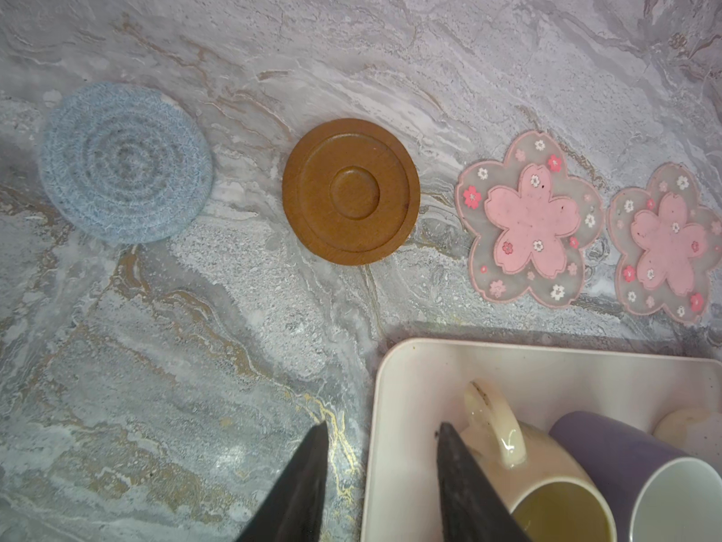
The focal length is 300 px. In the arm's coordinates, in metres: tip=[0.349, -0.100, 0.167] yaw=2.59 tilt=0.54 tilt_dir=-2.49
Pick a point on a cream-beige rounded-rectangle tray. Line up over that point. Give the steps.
Cream-beige rounded-rectangle tray: pixel (421, 371)
Going straight down, the gripper lands at: (339, 339)
Gap right in the image ≈ 0.068 m
Gap up in the image ≈ -0.027 m
Image right, in the arm's axes = (cos(yaw), sin(yaw)) = (cos(2.59), sin(2.59)) = (-0.852, 0.524)
Image up, in the arm's axes = (-sin(yaw), cos(yaw)) = (-0.524, -0.852)
Move = gap right · image right + gap up · image up = 0.068 · (-0.852, 0.524) + (-0.027) · (-0.524, -0.852) = (-0.044, 0.059) m
Target = tip + move = (0.349, -0.100) + (-0.044, 0.059) = (0.305, -0.041) m
Distance to move = √((-0.044)² + 0.059²) = 0.074 m
Lined up before moving (within 0.02 m)? 0.074 ≥ 0.02, so no
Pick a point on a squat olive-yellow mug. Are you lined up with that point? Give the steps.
Squat olive-yellow mug: pixel (558, 497)
Going straight down, the gripper lands at: (339, 339)
Gap right in the image ≈ 0.147 m
Gap up in the image ≈ -0.098 m
Image right, in the arm's axes = (cos(yaw), sin(yaw)) = (cos(2.59), sin(2.59)) = (-0.852, 0.524)
Image up, in the arm's axes = (-sin(yaw), cos(yaw)) = (-0.524, -0.852)
Move = gap right · image right + gap up · image up = 0.147 · (-0.852, 0.524) + (-0.098) · (-0.524, -0.852) = (-0.074, 0.161) m
Target = tip + move = (0.349, -0.100) + (-0.074, 0.161) = (0.275, 0.061) m
Distance to move = √((-0.074)² + 0.161²) = 0.177 m
Lined up (within 0.02 m)? 0.177 ≥ 0.02, so no
